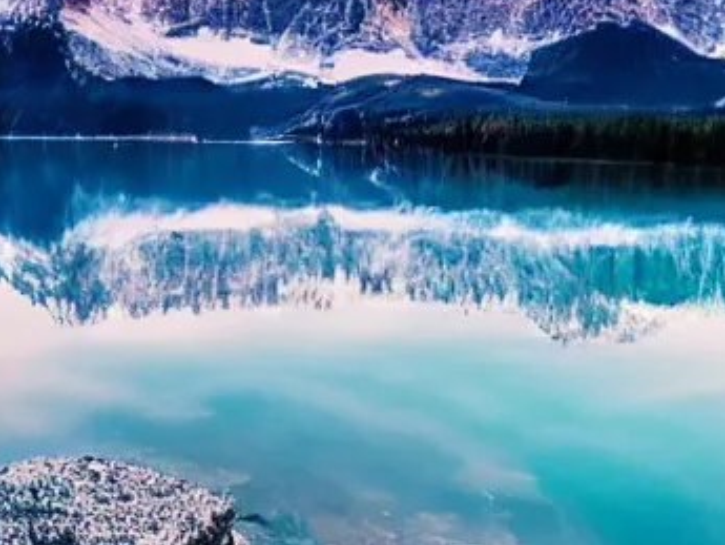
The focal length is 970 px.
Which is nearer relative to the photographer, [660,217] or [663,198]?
[660,217]

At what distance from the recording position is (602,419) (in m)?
17.2

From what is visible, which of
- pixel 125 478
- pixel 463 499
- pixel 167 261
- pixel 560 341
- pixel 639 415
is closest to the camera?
pixel 125 478

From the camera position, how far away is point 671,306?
28.2 metres

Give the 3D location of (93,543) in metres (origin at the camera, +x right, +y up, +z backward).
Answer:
(-2.18, -2.23, -8.45)

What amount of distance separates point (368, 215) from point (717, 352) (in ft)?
133

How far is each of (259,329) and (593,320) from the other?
9.06 m

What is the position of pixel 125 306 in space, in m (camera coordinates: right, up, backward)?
(-6.79, -0.96, -29.50)

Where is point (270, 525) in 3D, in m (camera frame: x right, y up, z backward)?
(-1.16, -3.27, -12.96)

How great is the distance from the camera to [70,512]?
872 centimetres

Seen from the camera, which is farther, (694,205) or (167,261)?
(694,205)

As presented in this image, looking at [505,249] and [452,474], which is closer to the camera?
[452,474]

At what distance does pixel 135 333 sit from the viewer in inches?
998

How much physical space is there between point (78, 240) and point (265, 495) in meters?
35.6

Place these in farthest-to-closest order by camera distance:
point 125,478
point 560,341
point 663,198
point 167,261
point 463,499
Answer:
1. point 663,198
2. point 167,261
3. point 560,341
4. point 463,499
5. point 125,478

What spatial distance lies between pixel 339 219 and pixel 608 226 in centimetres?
1629

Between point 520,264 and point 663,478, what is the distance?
24094 mm

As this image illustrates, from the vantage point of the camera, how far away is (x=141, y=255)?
41.6 metres

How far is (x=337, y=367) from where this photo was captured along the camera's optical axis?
70.6 feet

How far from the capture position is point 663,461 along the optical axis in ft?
48.9

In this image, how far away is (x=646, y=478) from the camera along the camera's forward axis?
46.6 feet

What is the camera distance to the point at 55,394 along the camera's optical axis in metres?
19.5

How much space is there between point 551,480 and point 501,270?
22469mm
